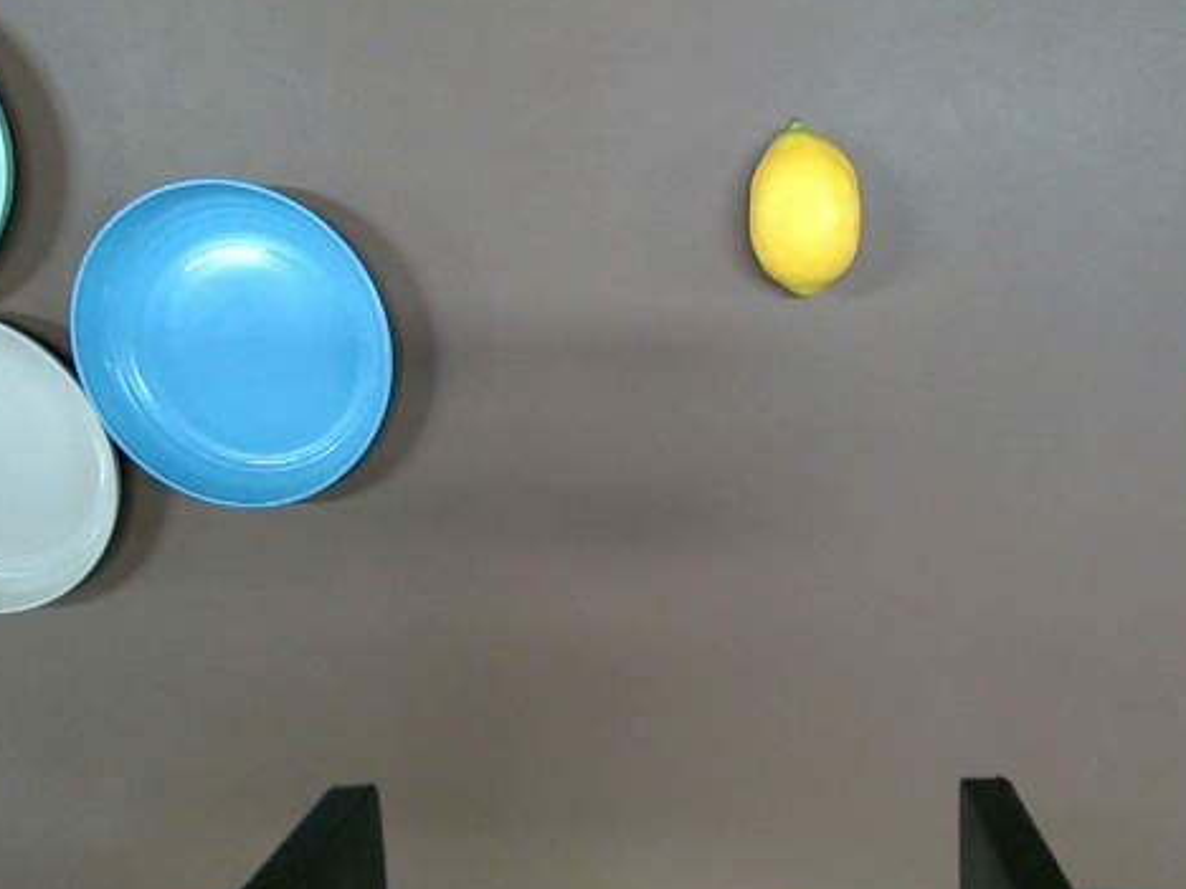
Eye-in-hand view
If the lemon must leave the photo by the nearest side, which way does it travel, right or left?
right

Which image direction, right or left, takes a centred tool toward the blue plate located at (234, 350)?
left

